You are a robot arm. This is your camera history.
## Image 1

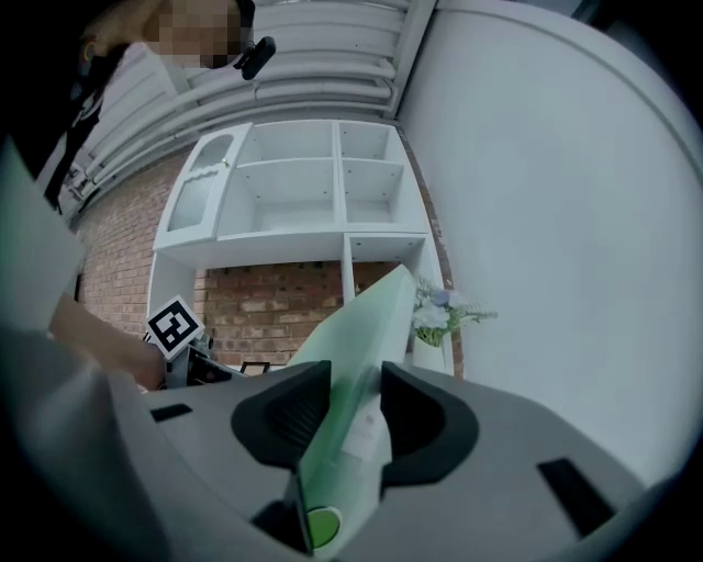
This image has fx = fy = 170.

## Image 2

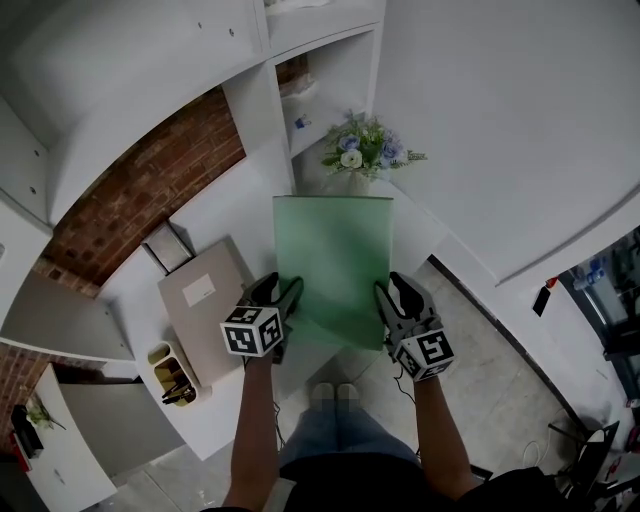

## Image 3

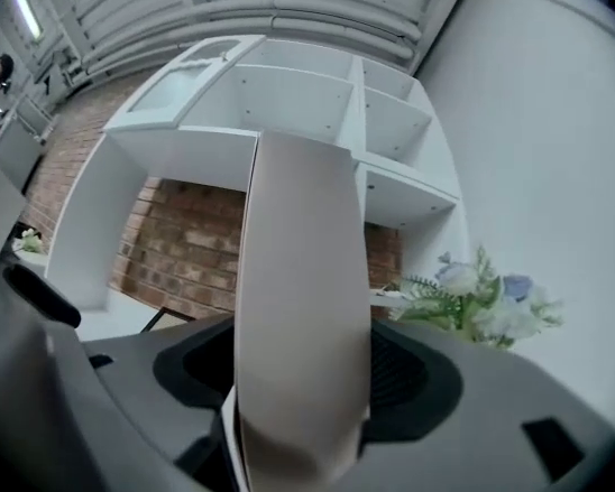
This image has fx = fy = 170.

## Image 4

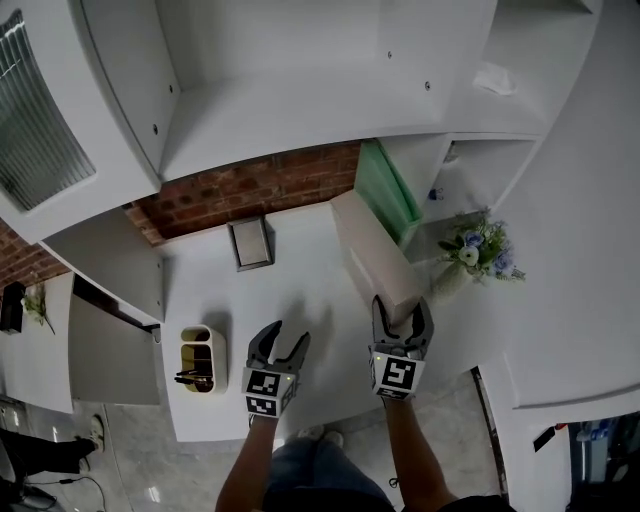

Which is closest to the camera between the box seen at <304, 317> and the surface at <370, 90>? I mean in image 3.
box seen at <304, 317>
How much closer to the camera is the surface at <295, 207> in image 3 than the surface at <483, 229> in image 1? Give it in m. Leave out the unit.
0.51
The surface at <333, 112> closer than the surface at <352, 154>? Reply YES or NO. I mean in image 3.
NO.
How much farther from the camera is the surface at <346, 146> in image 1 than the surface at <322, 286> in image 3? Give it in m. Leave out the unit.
0.67
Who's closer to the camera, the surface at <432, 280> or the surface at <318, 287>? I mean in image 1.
surface at <432, 280>
